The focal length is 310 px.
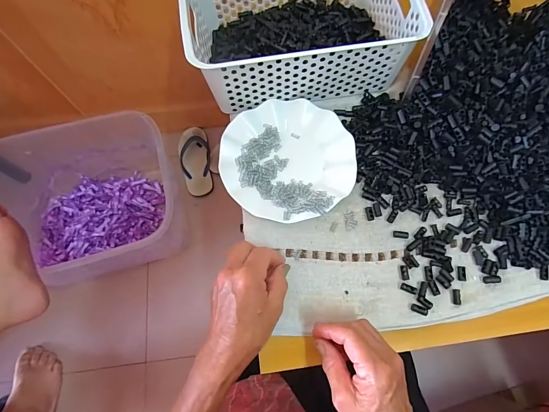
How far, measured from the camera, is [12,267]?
54.7 cm

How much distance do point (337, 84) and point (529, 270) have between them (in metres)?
0.354

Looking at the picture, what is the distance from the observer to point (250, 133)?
1.494 feet

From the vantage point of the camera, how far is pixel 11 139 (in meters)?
0.815

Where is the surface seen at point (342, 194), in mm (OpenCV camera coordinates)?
(90, -16, 408)

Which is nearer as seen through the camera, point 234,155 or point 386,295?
point 386,295

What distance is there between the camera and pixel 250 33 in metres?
0.467

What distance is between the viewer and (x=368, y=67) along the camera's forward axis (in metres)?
0.425

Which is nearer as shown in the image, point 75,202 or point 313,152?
point 313,152

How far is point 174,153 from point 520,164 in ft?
2.899

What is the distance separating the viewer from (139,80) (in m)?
0.841

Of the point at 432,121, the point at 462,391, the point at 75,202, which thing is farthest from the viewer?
the point at 75,202

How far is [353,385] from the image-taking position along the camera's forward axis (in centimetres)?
29.6

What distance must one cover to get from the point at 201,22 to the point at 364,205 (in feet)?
1.230

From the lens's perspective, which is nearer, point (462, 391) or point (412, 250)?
point (412, 250)

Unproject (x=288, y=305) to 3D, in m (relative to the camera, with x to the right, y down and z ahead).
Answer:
(0.018, 0.123, 0.389)

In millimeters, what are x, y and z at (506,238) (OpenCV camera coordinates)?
(303, 43, 397)

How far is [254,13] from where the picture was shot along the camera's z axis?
0.516 m

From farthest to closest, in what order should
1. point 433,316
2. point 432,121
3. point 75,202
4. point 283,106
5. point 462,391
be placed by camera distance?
point 75,202 → point 462,391 → point 283,106 → point 432,121 → point 433,316

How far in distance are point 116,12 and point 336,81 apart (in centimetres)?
49.4

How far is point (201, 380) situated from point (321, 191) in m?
0.259

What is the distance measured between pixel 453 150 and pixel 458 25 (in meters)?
0.159

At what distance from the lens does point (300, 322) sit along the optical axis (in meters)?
0.382
